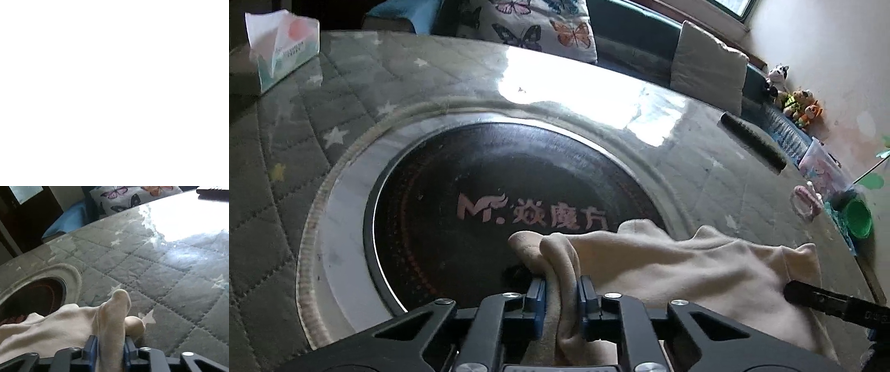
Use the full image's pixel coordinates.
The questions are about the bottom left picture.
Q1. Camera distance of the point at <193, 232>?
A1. The camera is 11.3 inches from the point at <193, 232>.

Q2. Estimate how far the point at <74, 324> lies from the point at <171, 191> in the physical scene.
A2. The distance is about 55.3 inches.

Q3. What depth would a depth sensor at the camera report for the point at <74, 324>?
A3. It's roughly 7.9 inches from the lens.

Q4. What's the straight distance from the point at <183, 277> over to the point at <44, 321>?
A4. Just about 6.9 inches.

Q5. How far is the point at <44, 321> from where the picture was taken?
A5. Looks like 8.7 inches.

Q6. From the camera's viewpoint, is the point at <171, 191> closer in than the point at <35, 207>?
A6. Yes.

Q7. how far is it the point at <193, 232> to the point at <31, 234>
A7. Estimated: 99.6 inches.

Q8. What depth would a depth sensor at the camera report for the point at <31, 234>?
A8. The camera is 95.6 inches from the point at <31, 234>.

